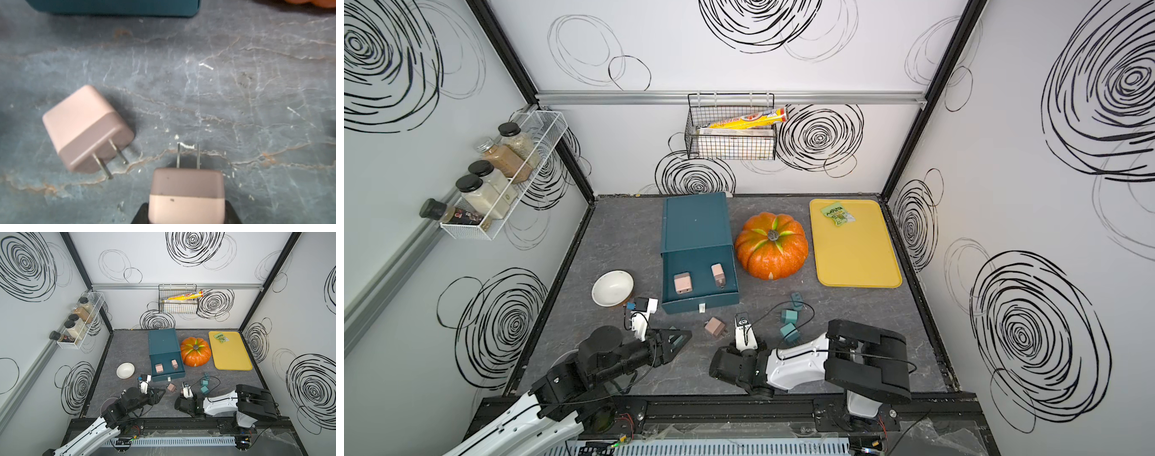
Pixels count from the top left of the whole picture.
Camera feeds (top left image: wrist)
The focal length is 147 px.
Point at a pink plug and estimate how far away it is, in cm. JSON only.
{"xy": [186, 189], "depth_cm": 7.8}
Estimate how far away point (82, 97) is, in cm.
10.2
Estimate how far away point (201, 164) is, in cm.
10.9
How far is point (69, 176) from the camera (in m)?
0.109
